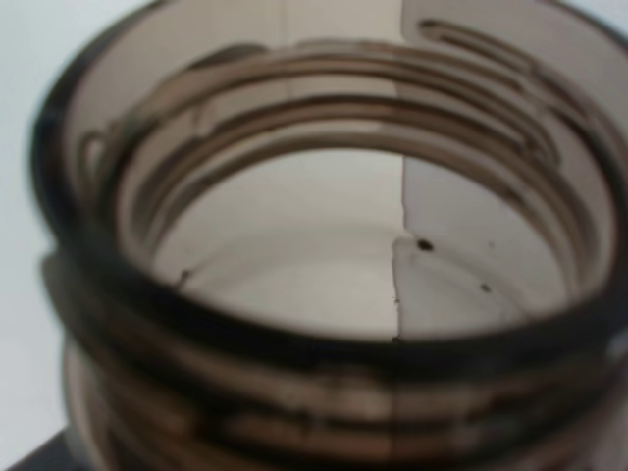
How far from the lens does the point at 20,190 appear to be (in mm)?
227

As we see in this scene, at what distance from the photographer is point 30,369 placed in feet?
0.803

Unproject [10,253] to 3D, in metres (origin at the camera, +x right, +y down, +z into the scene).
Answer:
(-0.116, 0.006, 0.230)

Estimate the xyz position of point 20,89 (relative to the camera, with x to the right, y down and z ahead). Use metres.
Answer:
(-0.107, -0.053, 0.218)

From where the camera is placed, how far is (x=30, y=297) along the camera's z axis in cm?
23.8

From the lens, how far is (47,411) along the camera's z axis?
252mm

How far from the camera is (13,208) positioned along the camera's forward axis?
0.227m

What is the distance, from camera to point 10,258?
23.0 cm

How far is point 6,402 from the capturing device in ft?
0.787

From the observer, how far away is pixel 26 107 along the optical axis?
0.221 m

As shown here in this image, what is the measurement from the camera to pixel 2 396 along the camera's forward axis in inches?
9.40
